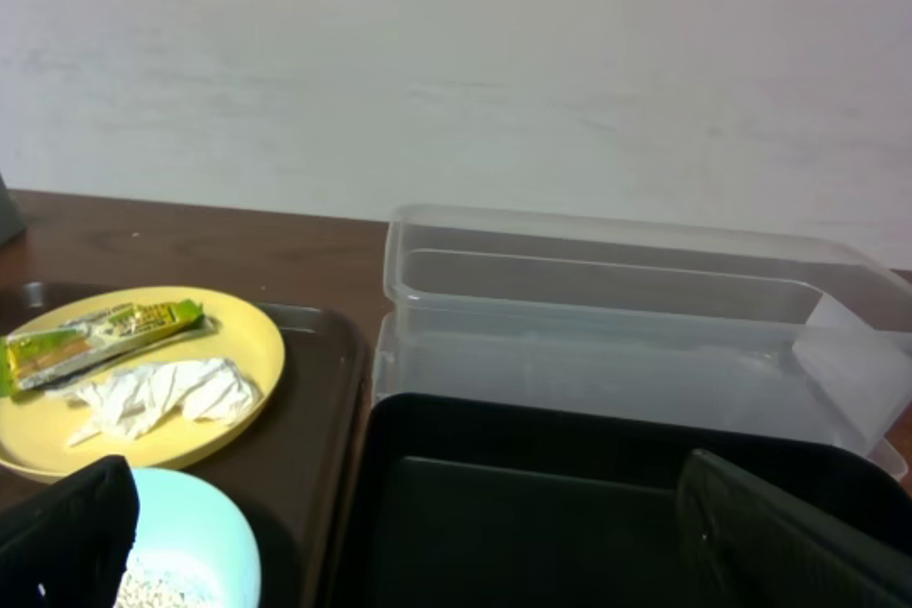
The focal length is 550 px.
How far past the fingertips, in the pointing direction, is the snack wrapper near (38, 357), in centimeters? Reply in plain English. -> Only counting the approach direction, the snack wrapper near (38, 357) is forward of the fingertip plane by 22.7cm.
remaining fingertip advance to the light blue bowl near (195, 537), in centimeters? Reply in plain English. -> The along-axis distance from the fingertips to the light blue bowl near (195, 537) works out to 9.9cm.
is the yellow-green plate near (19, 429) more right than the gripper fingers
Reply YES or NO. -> NO.
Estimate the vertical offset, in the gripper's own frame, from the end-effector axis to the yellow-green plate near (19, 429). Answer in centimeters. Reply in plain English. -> The up/down offset of the yellow-green plate near (19, 429) from the tool axis, in the tool frame, is 12.4cm down.
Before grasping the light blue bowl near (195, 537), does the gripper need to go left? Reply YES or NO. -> YES.
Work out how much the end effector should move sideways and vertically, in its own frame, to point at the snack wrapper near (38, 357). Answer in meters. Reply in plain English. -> The alignment correction needed for the snack wrapper near (38, 357) in the end effector's frame is 0.229m to the left and 0.105m down.
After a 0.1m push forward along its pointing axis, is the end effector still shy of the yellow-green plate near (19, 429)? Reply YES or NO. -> YES.
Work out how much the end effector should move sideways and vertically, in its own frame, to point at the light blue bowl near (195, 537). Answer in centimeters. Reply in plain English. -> The sideways and vertical offset from the gripper's axis to the light blue bowl near (195, 537) is 8.7cm to the left and 11.9cm down.
